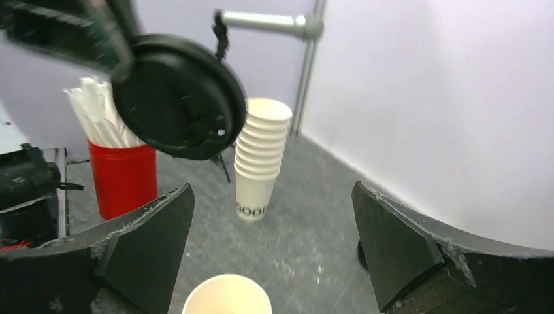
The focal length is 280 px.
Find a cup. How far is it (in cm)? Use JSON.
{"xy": [229, 294], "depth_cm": 31.9}
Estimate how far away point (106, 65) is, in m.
0.16
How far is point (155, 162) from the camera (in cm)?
52.3
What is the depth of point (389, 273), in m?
0.10
